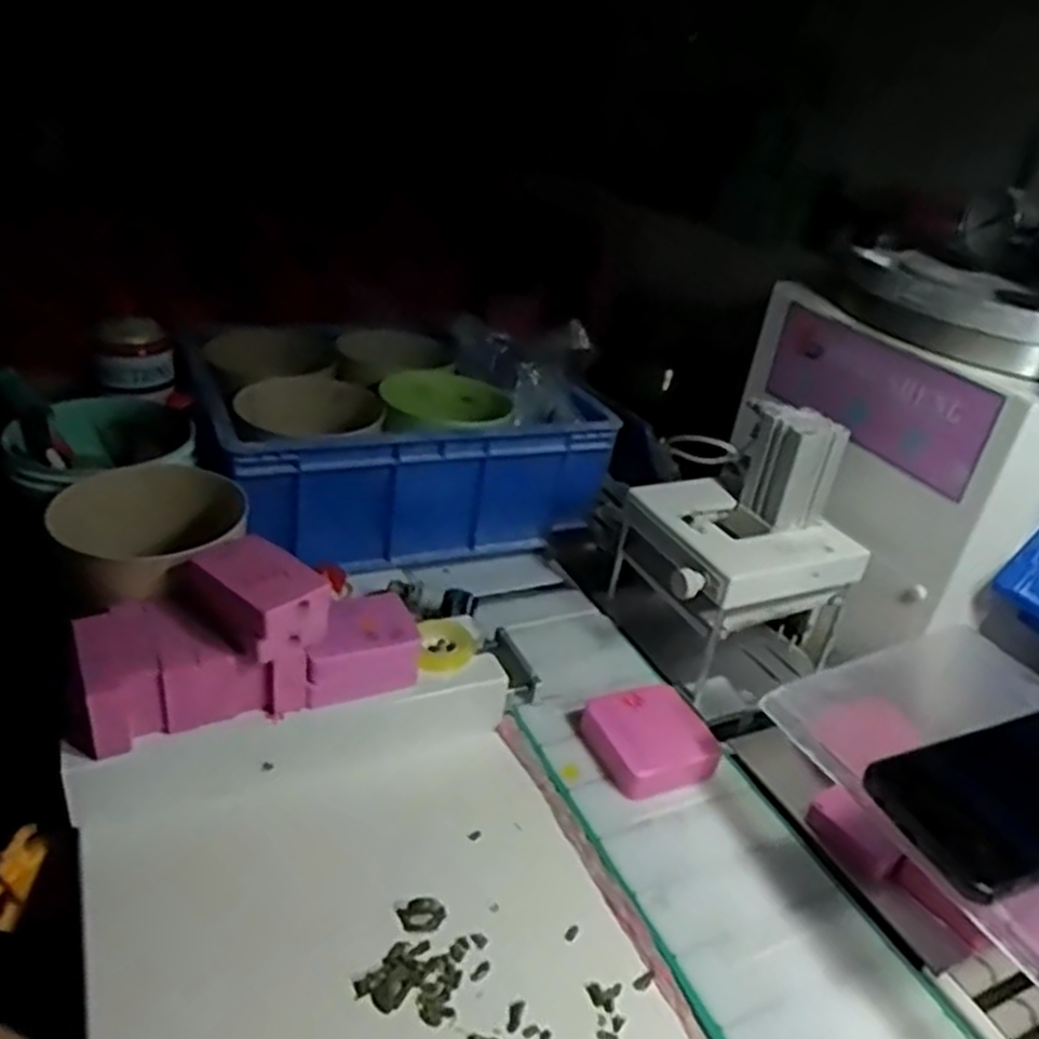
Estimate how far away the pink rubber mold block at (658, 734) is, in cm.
53.8
